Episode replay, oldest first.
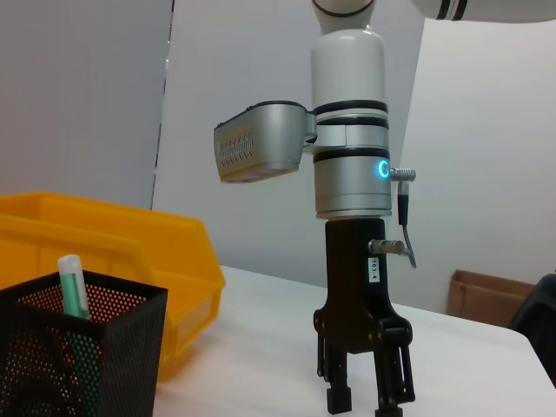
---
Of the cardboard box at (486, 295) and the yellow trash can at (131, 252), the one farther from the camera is the cardboard box.
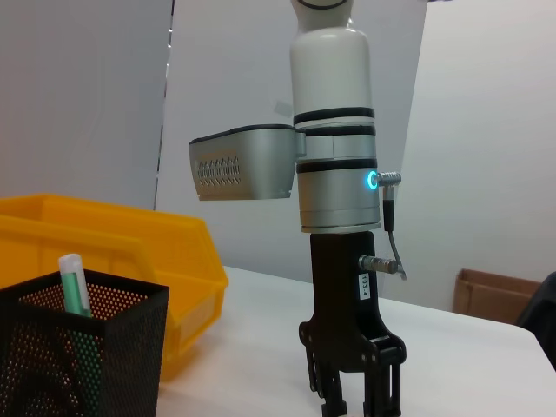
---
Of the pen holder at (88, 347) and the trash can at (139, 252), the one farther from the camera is the trash can.
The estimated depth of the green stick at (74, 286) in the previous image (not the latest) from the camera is 33.3 cm.
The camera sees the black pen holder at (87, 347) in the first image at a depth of 27.3 cm.
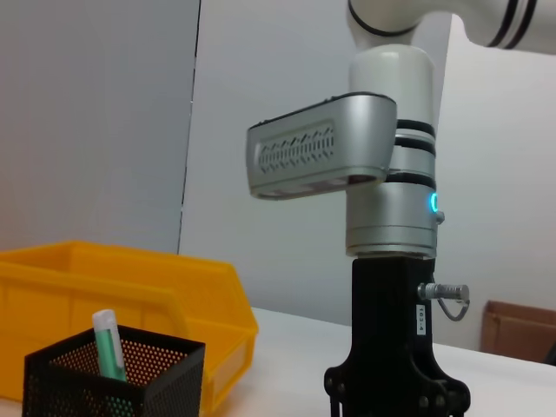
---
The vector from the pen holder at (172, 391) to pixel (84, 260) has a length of 31.3 cm.
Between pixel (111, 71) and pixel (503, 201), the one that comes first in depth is pixel (111, 71).
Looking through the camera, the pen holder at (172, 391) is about 28.8 cm away.
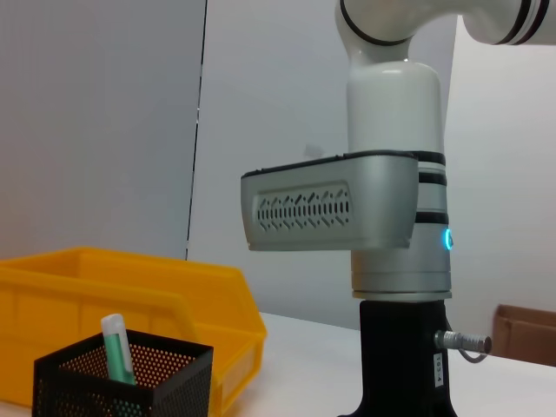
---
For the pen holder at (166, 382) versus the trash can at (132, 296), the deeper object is the trash can.
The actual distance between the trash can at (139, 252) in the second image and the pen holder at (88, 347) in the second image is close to 14.2 cm.
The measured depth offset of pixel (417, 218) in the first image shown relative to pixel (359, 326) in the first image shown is 245.8 cm.
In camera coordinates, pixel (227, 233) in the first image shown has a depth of 90.6 cm.
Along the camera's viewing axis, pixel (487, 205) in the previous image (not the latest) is 273.1 cm out.
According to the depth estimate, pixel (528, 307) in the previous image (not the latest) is 268.5 cm from the camera.
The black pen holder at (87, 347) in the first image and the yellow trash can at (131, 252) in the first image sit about 14.4 cm from each other.
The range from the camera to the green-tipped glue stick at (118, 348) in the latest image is 32.3 cm.
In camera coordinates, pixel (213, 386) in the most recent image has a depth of 39.9 cm.
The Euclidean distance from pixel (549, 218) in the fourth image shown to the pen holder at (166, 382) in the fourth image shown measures 280.4 cm.
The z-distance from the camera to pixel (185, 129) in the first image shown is 88.9 cm.
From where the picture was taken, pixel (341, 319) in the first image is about 39.4 cm away.
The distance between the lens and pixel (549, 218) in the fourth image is 267.5 cm.
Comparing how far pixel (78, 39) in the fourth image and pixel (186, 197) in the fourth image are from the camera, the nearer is pixel (78, 39) in the fourth image.
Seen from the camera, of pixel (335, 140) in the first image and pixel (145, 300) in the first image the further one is pixel (335, 140) in the first image.
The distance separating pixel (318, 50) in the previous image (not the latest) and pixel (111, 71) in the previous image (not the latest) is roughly 33.8 cm.
